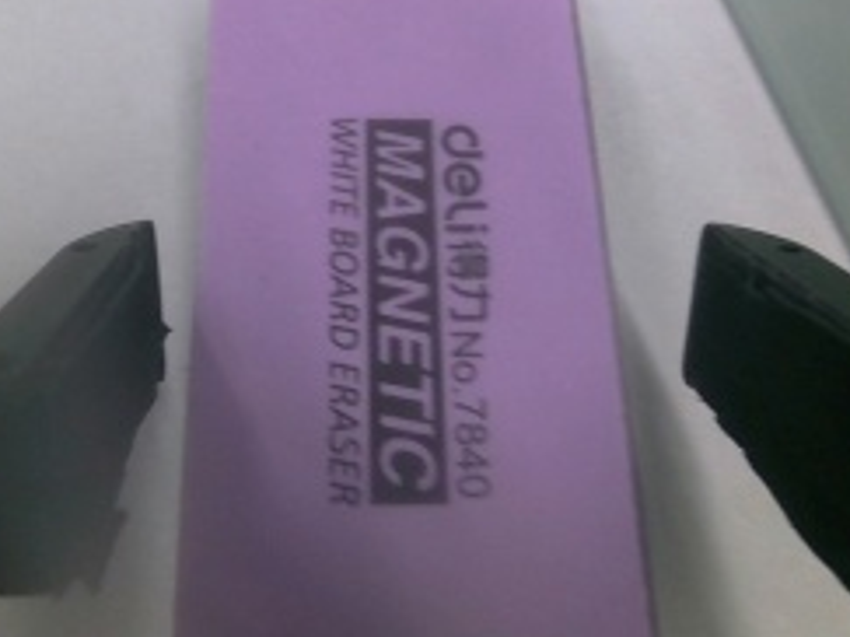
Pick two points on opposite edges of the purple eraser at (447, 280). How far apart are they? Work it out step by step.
Actual size ≈ 4.3 cm
Opposite edges: (201, 280), (606, 280)
Size in pixels = 606 − 201 = 405 px
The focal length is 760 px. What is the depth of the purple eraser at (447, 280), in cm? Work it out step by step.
Depth = focal length × actual size / size in pixels = 760 × 4.3 / 405 = 8.1 cm
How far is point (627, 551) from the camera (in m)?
0.071
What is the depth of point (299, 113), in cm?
8.8
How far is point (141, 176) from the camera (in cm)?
12.4
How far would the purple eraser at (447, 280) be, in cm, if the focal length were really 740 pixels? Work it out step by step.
Depth = focal length × actual size / size in pixels = 740 × 4.3 / 405 = 7.9 cm
